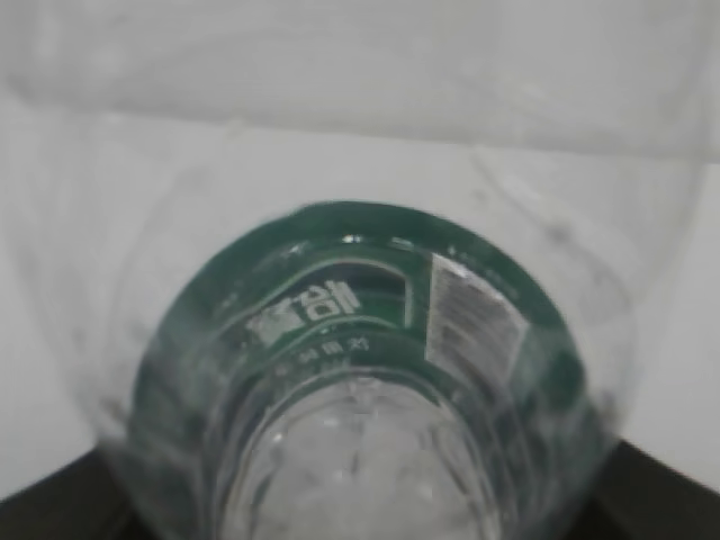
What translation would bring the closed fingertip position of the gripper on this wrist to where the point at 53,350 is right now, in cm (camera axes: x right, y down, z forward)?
(-12.0, 1.4, 9.6)

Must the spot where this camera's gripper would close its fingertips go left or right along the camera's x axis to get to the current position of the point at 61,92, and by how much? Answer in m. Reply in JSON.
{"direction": "left", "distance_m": 0.212}

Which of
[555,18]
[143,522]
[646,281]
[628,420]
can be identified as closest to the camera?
[143,522]

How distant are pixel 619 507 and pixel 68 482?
67 mm

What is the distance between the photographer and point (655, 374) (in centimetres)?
22.4

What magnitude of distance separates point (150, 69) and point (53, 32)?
0.07 metres

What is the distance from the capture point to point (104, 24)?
1.208 ft

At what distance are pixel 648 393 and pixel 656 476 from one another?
6.49 inches

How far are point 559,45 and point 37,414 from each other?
1.143 ft

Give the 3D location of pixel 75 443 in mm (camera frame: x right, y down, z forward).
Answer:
(-96, 65, 187)

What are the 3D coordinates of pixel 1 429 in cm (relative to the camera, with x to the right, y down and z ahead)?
(-12.3, 6.1, 18.9)

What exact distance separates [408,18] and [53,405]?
293mm

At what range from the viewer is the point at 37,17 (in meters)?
0.37

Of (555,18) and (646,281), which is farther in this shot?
(555,18)

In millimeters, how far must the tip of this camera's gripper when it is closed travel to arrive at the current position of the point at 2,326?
178

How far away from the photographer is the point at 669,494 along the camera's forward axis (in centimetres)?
6.7

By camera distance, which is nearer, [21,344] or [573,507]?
[573,507]

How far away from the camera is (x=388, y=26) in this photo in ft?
1.18

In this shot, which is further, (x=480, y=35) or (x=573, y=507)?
(x=480, y=35)

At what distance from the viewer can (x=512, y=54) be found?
36.4cm

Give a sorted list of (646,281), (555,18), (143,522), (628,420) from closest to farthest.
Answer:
(143,522), (628,420), (646,281), (555,18)

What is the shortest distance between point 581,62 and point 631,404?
241 millimetres

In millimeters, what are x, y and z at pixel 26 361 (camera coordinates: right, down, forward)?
(-128, 43, 212)

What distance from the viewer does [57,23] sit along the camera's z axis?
1.212 feet

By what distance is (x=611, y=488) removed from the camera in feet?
0.22

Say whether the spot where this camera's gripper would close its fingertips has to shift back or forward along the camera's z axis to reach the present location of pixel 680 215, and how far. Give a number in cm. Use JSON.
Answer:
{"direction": "forward", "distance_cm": 19.9}

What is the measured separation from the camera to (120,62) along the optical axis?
0.38 meters
